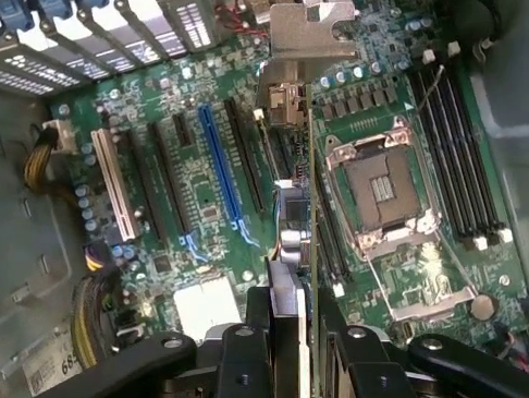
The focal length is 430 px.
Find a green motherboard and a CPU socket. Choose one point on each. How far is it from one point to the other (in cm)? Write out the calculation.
Green motherboard: pixel (364, 93), depth ≈ 33.3 cm
CPU socket: pixel (381, 187), depth ≈ 33.4 cm
Offset across the image ≈ 7.4 cm
Depth offset = 33.4 − 33.3 = 0.1 cm
Distance = √(offset across the image² + depth offset²) = √(7.4² + 0.1²) = 7.4 cm
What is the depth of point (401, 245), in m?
0.331
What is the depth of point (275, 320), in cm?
12.5
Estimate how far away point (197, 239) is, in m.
0.335
